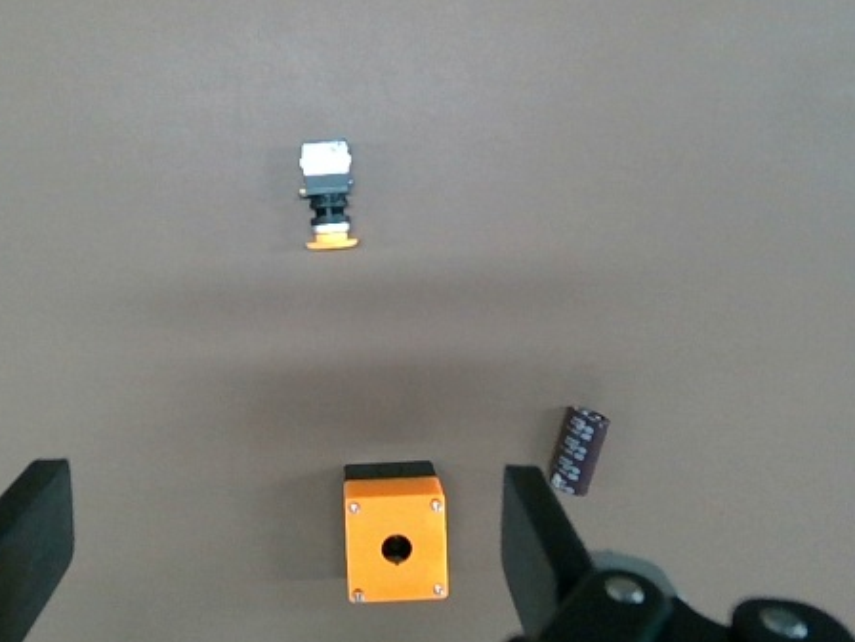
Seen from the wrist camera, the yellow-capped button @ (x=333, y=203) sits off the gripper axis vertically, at 24 millimetres up.
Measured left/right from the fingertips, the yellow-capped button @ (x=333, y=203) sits 7 millimetres to the right.
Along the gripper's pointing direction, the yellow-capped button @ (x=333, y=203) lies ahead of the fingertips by 388 millimetres.
